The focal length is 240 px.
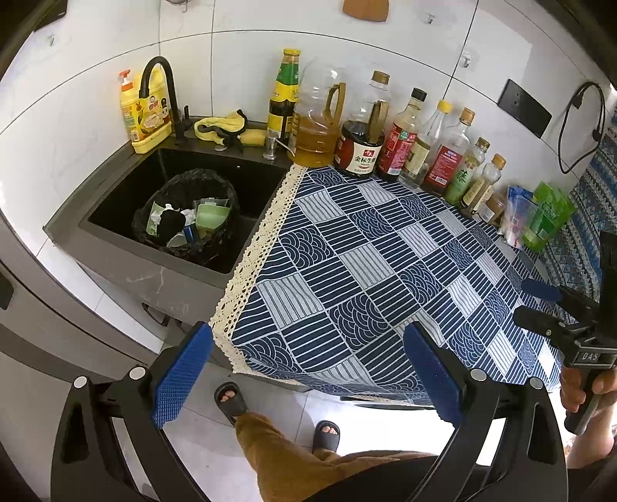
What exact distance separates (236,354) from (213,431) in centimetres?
88.6

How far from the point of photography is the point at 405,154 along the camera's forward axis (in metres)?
0.482

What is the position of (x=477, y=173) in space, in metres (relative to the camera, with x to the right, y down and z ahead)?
(0.436, -0.218, 0.481)

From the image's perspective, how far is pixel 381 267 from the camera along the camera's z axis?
39.7 centimetres

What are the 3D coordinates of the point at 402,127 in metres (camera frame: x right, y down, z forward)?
(0.200, -0.282, 0.432)

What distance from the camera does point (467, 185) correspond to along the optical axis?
499 millimetres

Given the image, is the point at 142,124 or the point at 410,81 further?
the point at 142,124

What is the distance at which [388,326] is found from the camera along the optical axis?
13.09 inches

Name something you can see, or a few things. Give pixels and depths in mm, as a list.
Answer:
- table [386, 270]: 394 mm
- black plastic bag [185, 220]: 495 mm
- dark sink [116, 193]: 430 mm
- black curved tap [171, 87]: 399 mm
- yellow detergent bottle [145, 112]: 427 mm

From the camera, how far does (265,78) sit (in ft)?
1.543

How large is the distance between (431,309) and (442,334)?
0.048 meters

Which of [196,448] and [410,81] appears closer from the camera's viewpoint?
[410,81]

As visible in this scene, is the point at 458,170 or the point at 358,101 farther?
the point at 458,170

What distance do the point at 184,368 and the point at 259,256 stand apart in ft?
0.968

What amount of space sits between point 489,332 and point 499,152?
463 millimetres

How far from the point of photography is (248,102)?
534mm

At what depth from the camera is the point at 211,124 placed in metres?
0.541

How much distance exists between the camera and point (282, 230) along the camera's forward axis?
407 millimetres
